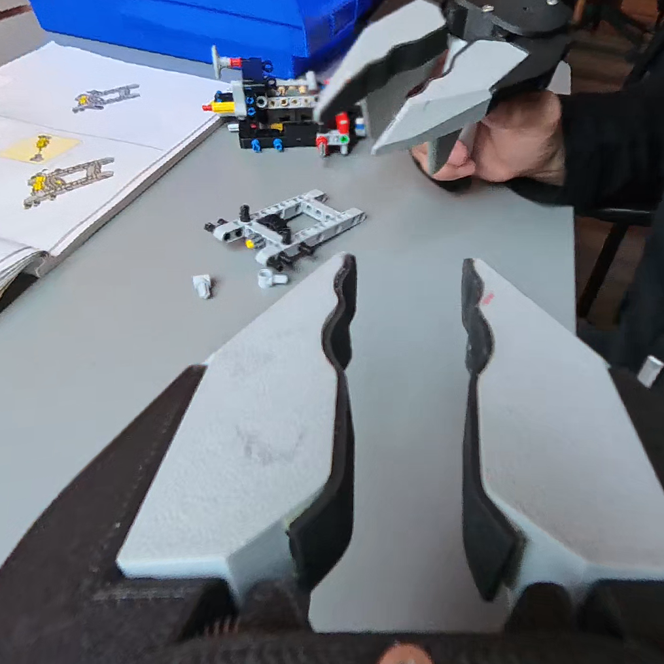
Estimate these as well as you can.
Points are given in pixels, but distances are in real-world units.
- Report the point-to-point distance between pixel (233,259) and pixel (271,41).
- Roughly 27.8 centimetres.
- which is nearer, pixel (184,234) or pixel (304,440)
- Pretty sure it's pixel (304,440).
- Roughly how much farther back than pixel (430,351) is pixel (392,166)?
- My estimate is 13.0 centimetres.
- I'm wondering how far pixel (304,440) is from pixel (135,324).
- Close to 21.5 centimetres.
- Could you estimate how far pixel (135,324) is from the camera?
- Roughly 27.6 centimetres from the viewpoint.
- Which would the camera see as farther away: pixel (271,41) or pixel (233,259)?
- Pixel (271,41) is the farther one.
